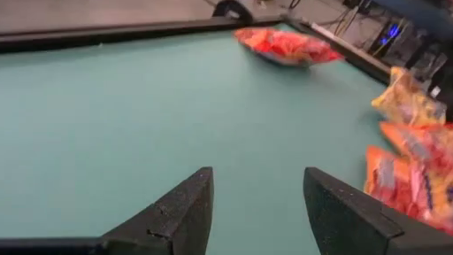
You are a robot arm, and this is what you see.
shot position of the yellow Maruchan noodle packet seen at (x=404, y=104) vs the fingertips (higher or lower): higher
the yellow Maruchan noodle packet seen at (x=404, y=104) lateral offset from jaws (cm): right: 25.6
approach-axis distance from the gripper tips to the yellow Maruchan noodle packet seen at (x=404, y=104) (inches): 13.2
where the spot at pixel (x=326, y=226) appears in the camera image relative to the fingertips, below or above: below
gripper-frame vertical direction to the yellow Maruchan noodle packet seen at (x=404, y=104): down
